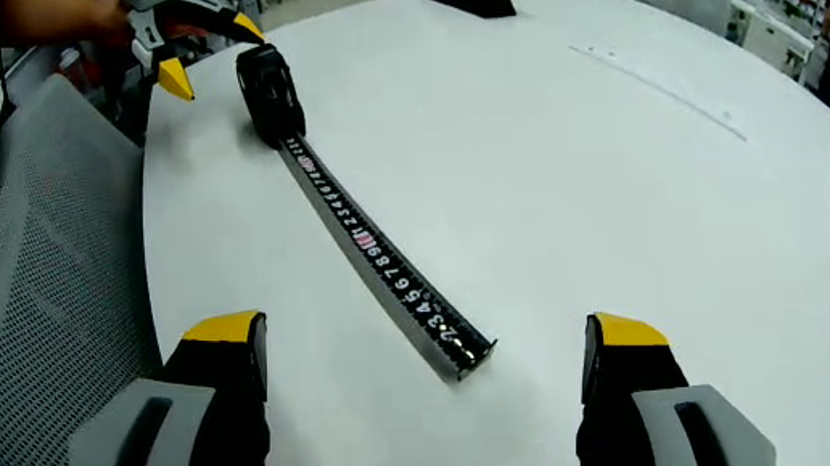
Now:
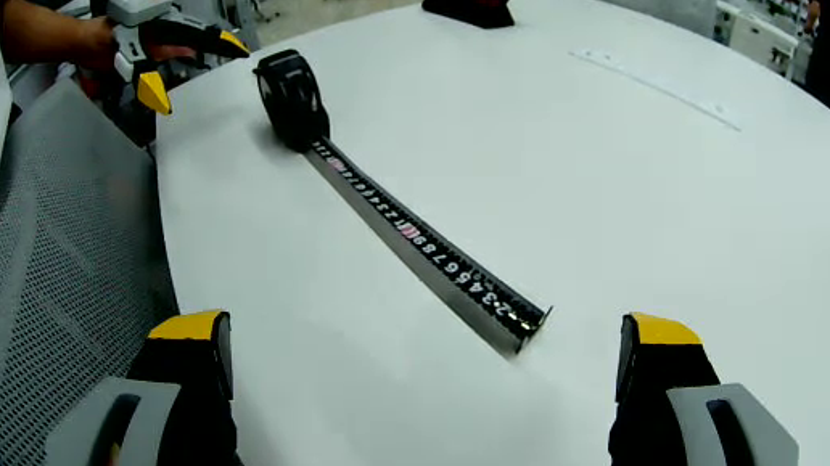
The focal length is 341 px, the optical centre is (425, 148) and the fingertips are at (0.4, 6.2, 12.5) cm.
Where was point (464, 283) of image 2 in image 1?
[412, 302]
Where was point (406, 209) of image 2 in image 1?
[365, 216]
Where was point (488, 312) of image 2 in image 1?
[431, 337]
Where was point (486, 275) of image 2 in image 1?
[435, 295]
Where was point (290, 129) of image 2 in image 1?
[264, 126]
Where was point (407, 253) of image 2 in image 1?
[361, 264]
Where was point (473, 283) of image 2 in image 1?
[422, 303]
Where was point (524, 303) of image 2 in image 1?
[470, 330]
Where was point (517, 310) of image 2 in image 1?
[463, 337]
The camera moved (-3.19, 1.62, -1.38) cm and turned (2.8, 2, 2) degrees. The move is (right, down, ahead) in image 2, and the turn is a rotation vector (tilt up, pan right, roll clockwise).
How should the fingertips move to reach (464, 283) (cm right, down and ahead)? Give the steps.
In image 1: (412, 302)
Lens distortion: small
Corrected for the turn = (412, 302) rotated by (-2.8, -2, -2) degrees = (405, 323)
Disparity in x = 405 − 464 = -59 px
Pixels from centre = 405 − 425 = -20 px
Depth = (focal length × move right − pixels from centre × move ahead) / disparity = (341 × (-3.19) − (-20) × (-1.38)) / (-59) = (-1087.79 − 27.6) / (-59) = -1115.39 / (-59) = 18.9 cm
Right of the camera ≈ 2.3 cm
Down from the camera ≈ 8.0 cm
From the fingertips = (right, down, depth) − fingertips = (2.3, 8.0, 18.9) − (0.4, 6.2, 12.5) = (1.9, 1.8, 6.4) cm
Would the fingertips close on that exact spot? no
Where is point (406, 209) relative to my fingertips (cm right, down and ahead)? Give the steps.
In image 1: (365, 216)
Lens distortion: small
Corrected for the turn = (365, 216) rotated by (-2.8, -2, -2) degrees = (355, 236)
Disparity in x = 355 − 406 = -51 px
Pixels from centre = 355 − 425 = -70 px
Depth = (focal length × move right − pixels from centre × move ahead) / disparity = (341 × (-3.19) − (-70) × (-1.38)) / (-51) = (-1087.79 − 96.6) / (-51) = -1184.39 / (-51) = 23.2 cm
Right of the camera = (x − centre x) × depth / focal length = (406 − 425) × 23.2 / 341 = -1.3 cm
Down from the camera = (y − centre y) × depth / focal length = (209 − 148) × 23.2 / 341 = 4.2 cm
From the fingertips = (right, down, depth) − fingertips = (-1.3, 4.2, 23.2) − (0.4, 6.2, 12.5) = (-1.7, -2.0, 10.7) cm
Would the fingertips close on that exact spot? no
